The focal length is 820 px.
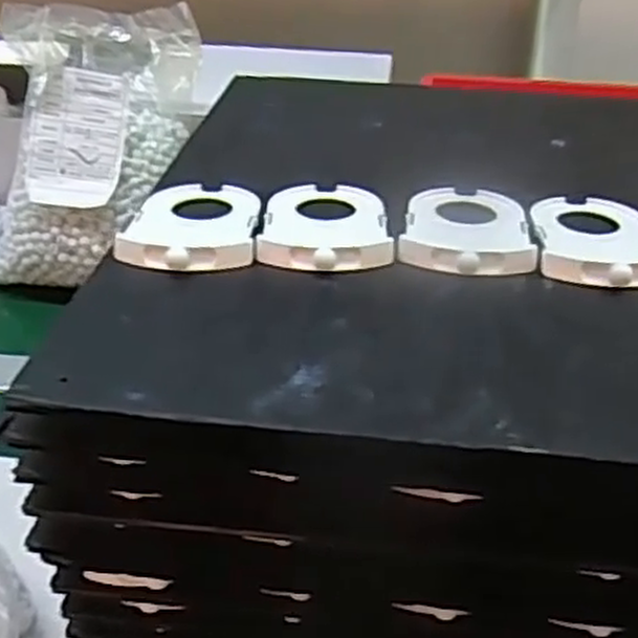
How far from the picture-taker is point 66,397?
280mm

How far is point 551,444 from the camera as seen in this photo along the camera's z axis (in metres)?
0.262

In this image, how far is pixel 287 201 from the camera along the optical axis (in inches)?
15.62

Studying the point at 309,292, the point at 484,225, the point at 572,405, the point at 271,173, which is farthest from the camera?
the point at 271,173

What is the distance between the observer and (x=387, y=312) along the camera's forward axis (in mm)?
325

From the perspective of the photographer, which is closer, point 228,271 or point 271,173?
point 228,271

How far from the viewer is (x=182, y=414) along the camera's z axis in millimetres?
277

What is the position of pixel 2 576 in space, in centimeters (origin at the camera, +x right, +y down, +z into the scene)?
(-15.2, 12.4, 39.7)

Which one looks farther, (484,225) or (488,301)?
(484,225)

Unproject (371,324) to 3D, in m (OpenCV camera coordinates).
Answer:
(0.020, 0.002, 0.318)

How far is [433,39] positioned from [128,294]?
1454 mm

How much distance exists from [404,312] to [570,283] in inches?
2.98

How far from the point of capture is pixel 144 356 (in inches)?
11.83

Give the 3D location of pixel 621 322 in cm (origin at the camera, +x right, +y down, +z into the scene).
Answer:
(11.9, 0.1, 31.9)

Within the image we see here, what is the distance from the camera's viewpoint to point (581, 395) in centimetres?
28.0

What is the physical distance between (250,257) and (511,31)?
1389 mm

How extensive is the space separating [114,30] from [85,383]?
458 mm

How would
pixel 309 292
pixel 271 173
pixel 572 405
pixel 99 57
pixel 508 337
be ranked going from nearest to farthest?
1. pixel 572 405
2. pixel 508 337
3. pixel 309 292
4. pixel 271 173
5. pixel 99 57

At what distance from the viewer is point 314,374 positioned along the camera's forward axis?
292 millimetres

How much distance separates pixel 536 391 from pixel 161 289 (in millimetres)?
156

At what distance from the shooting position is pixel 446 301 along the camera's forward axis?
1.081ft

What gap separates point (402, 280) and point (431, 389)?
73mm

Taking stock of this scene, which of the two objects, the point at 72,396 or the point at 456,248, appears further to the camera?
the point at 456,248
